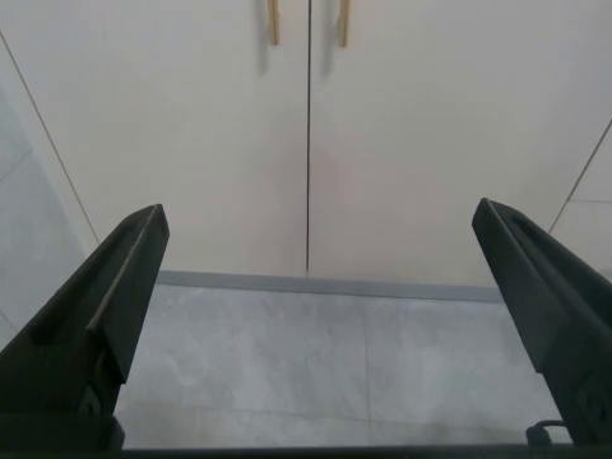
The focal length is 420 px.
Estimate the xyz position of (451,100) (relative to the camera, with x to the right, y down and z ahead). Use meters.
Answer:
(0.192, -0.171, 0.552)

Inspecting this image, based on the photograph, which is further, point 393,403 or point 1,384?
point 393,403

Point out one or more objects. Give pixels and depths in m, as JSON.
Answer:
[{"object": "grey tiled floor", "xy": [306, 357], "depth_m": 0.847}]

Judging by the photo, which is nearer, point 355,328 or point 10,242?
point 10,242

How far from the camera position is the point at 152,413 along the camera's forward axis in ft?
2.50

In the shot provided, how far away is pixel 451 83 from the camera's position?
1.755 feet

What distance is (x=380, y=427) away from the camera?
739mm

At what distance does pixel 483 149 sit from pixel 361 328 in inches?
18.13

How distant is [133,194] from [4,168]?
187 millimetres

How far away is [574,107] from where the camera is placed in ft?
1.80

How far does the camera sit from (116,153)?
64.2 centimetres

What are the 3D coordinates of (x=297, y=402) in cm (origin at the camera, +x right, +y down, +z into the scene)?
(-1.7, 32.7, 77.7)

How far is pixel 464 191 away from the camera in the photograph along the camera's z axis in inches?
25.88

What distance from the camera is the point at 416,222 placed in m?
0.71

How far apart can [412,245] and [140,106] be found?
0.50m

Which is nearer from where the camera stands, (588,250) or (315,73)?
(315,73)

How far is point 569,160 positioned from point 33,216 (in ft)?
2.75

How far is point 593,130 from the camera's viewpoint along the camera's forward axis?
57.2 cm
